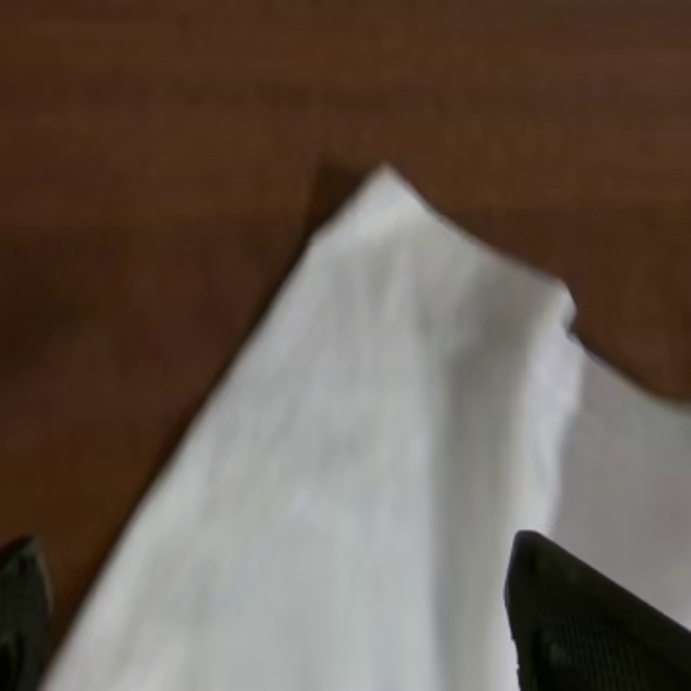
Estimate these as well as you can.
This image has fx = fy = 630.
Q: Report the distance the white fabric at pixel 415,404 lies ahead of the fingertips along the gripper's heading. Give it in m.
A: 0.099 m.
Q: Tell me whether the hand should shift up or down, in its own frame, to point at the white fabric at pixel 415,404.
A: Go down.
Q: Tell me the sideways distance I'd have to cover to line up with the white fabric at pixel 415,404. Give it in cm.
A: Roughly 4.3 cm to the right.
